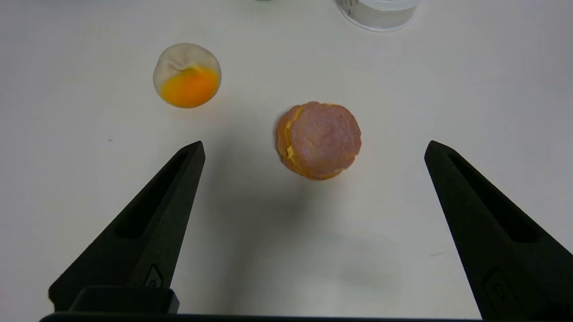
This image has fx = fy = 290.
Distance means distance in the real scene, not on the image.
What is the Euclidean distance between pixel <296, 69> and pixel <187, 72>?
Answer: roughly 118 millimetres
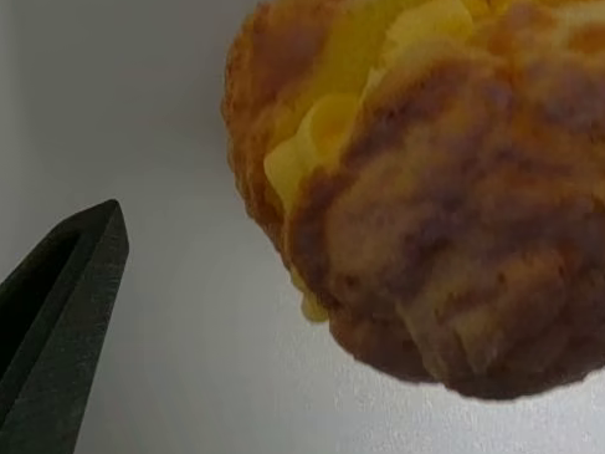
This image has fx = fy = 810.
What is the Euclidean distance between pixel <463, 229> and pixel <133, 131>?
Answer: roughly 84 millimetres
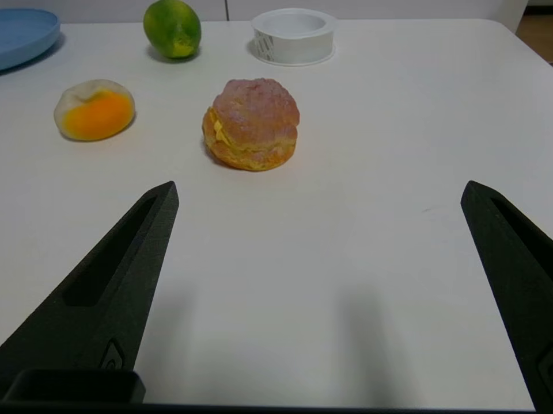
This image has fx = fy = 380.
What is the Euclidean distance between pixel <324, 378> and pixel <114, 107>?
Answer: roughly 286 millimetres
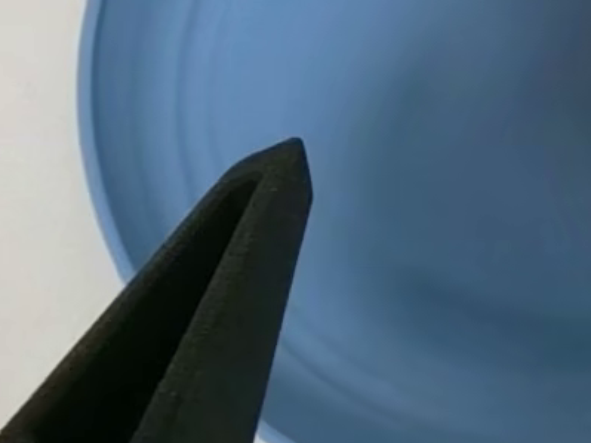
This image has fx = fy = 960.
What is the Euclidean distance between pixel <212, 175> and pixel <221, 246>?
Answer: roughly 136 millimetres
